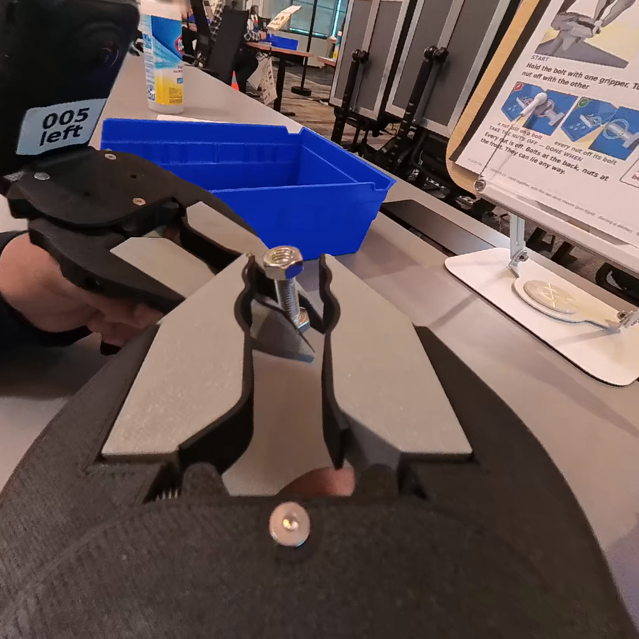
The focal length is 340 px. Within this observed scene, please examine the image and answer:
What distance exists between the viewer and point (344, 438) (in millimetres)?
75

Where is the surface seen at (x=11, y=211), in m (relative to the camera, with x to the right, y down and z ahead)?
(-0.136, -0.048, 0.134)

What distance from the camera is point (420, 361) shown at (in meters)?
0.09

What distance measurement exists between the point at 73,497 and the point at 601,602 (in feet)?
0.26

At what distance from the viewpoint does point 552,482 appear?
0.216ft

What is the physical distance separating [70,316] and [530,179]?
414 mm

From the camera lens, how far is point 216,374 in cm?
7.8

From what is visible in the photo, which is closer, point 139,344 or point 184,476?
point 184,476

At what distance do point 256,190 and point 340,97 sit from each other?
102.1 centimetres

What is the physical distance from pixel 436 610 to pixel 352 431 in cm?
2.9

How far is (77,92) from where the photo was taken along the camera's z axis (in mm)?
130

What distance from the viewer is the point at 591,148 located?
31.4 cm

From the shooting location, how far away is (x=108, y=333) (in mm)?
191

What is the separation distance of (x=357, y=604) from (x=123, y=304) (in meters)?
0.15

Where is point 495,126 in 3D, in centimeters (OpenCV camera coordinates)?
(18.7, -20.9, 36.7)

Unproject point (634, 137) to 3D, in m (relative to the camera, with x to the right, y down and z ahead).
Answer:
(0.257, -0.153, 0.294)

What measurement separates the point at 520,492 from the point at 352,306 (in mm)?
57

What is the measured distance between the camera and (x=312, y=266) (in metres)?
0.41

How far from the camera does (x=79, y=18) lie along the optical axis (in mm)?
103

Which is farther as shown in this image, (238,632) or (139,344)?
(139,344)
